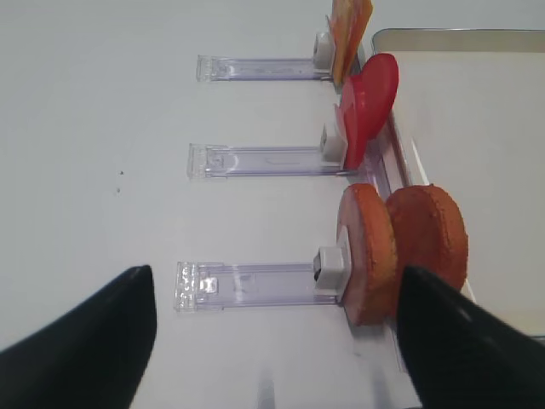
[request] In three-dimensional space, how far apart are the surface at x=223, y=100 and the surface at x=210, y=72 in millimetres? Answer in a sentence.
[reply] The distance separating the surface at x=223, y=100 and the surface at x=210, y=72 is roughly 44 mm.
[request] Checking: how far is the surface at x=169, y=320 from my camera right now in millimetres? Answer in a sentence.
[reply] The distance from the camera to the surface at x=169, y=320 comes out to 322 mm.
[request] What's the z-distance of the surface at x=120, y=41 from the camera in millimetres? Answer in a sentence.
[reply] The depth of the surface at x=120, y=41 is 512 mm.
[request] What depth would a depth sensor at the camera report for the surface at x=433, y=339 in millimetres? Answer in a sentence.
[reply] In this image, the depth of the surface at x=433, y=339 is roughly 96 mm.
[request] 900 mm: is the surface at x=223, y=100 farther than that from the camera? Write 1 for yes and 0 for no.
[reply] 0
